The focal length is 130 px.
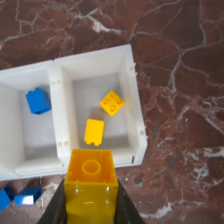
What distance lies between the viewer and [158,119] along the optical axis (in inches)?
10.77

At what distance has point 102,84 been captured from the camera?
26.6cm

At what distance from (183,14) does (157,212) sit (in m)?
0.373

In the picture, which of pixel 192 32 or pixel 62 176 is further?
pixel 192 32

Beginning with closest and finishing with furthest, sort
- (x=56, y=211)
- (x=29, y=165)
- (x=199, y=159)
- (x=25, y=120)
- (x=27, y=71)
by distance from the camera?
(x=56, y=211) < (x=27, y=71) < (x=29, y=165) < (x=25, y=120) < (x=199, y=159)

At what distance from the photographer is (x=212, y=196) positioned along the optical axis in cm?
27.1

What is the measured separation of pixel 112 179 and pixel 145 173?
208mm

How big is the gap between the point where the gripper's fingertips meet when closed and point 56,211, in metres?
0.033

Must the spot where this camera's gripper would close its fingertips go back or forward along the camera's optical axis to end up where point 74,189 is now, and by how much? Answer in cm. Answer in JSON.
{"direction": "back", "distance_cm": 1.9}

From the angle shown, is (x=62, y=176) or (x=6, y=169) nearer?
(x=6, y=169)

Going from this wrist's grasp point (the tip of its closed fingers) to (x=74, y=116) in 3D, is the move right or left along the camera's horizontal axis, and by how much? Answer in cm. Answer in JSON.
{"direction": "left", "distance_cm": 5.6}

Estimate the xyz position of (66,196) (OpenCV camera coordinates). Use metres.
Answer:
(-0.029, 0.050, 0.074)

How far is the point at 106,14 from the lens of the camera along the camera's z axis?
281 mm

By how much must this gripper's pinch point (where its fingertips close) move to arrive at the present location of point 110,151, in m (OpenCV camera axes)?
(0.016, -0.021, 0.010)

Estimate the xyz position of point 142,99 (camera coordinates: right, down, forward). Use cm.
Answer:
(5.9, -2.4, 27.4)

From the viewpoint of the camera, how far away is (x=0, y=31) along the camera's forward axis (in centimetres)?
26.0

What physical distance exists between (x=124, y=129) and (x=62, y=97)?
0.456ft

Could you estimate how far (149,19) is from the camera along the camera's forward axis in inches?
11.29

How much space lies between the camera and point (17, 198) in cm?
21.1

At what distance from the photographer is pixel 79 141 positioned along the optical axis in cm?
25.3

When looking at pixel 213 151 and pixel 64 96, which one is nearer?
pixel 64 96

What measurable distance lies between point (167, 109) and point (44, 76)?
0.803ft

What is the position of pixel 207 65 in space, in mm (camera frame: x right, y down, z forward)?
(184, -86, 288)

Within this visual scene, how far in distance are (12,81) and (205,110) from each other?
368 mm

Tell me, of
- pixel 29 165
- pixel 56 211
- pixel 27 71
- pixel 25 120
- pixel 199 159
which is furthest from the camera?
pixel 199 159

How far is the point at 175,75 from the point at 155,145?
0.138 metres

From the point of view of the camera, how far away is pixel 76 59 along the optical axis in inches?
7.38
